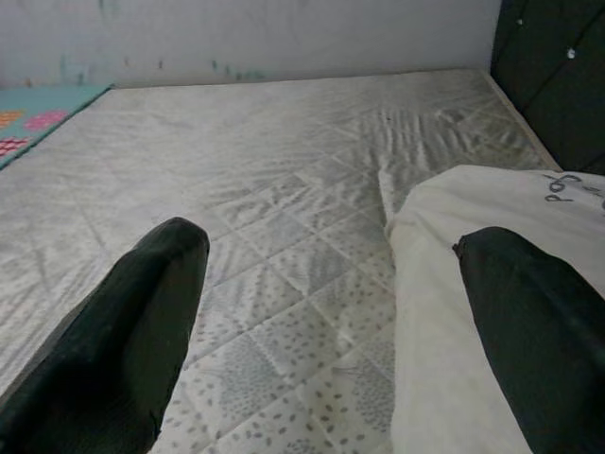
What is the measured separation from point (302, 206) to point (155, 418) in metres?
0.635

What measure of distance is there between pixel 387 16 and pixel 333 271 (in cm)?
84.1

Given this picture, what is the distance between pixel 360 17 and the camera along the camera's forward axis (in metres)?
1.086

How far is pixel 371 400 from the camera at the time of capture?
42.5 cm

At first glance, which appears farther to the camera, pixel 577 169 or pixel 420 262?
pixel 577 169

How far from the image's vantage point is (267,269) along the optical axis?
59.1cm

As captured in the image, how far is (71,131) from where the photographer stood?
1087 millimetres

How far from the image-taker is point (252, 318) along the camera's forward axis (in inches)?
20.49

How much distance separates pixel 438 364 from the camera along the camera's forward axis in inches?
12.34

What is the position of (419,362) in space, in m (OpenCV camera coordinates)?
(0.100, 0.120, 0.331)

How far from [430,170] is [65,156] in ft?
2.876

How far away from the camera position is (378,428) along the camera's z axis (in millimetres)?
402

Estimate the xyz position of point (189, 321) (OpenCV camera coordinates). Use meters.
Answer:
(-0.027, 0.023, 0.091)

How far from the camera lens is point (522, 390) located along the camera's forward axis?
0.250ft

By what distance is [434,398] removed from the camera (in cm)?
29.7

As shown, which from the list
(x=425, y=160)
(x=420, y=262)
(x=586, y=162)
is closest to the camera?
(x=420, y=262)

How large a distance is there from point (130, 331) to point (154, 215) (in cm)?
71.4

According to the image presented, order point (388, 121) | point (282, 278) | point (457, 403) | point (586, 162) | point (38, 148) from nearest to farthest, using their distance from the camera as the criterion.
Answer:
point (457, 403), point (282, 278), point (586, 162), point (388, 121), point (38, 148)

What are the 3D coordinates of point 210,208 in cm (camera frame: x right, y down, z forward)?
(-17.4, -2.8, 72.5)

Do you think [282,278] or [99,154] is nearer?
[282,278]

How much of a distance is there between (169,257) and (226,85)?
49.81 inches

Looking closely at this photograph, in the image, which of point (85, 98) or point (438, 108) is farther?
point (85, 98)

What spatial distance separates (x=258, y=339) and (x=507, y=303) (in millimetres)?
447
